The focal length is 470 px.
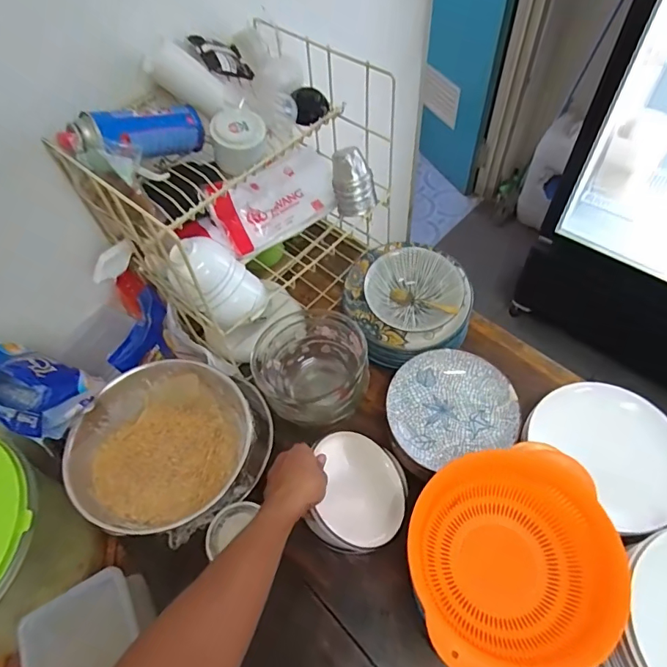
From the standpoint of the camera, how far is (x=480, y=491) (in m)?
0.636

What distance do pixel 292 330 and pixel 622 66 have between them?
0.930 metres

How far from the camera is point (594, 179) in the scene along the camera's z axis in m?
1.343

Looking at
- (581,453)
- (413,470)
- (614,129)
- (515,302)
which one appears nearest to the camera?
(581,453)

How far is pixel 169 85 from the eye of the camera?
67.0cm

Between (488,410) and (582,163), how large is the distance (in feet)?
2.804

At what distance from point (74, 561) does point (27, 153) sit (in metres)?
0.611

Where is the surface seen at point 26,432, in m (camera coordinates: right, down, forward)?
(-0.405, 0.131, 0.616)

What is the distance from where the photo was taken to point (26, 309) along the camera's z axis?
2.362ft

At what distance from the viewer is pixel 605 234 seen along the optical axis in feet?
4.583

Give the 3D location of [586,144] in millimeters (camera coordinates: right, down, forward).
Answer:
(638, -477, 1181)

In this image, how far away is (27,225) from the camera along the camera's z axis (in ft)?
2.065

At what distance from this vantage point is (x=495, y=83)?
68.47 inches

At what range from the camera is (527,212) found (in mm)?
1905

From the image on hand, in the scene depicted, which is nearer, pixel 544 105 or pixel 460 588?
pixel 460 588

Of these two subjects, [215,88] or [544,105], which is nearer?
[215,88]

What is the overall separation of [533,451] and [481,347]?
0.306 meters

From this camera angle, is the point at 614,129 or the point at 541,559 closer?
the point at 541,559

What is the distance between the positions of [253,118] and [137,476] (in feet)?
1.779

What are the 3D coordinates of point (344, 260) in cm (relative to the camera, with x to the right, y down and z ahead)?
(2.3, -15.7, 100.6)

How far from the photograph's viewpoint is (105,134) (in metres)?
0.613

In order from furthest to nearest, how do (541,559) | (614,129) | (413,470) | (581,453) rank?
(614,129)
(413,470)
(581,453)
(541,559)

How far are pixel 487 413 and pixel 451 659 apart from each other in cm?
35.7
